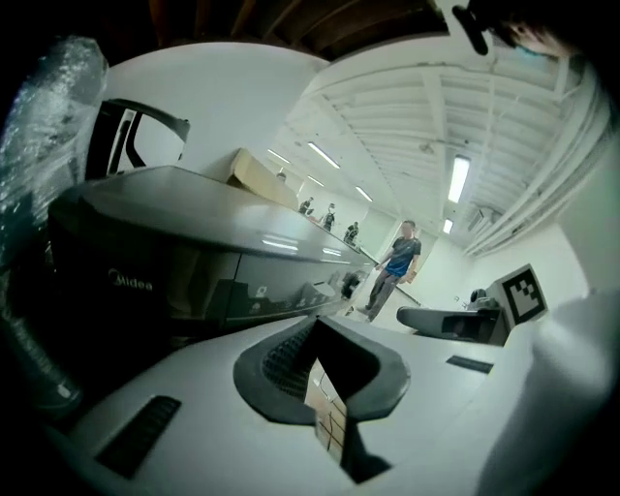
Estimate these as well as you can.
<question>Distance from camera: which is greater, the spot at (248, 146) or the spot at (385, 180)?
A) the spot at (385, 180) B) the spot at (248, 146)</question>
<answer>A</answer>
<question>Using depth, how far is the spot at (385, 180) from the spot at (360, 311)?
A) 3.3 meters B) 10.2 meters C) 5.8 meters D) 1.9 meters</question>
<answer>A</answer>
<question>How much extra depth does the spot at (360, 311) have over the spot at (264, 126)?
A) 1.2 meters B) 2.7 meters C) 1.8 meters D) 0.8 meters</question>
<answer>A</answer>
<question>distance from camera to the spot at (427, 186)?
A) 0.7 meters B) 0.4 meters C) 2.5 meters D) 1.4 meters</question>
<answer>C</answer>
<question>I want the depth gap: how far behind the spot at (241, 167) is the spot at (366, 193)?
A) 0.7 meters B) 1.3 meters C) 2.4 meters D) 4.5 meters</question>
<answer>D</answer>
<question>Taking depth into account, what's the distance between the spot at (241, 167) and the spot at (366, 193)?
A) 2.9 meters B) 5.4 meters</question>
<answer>B</answer>
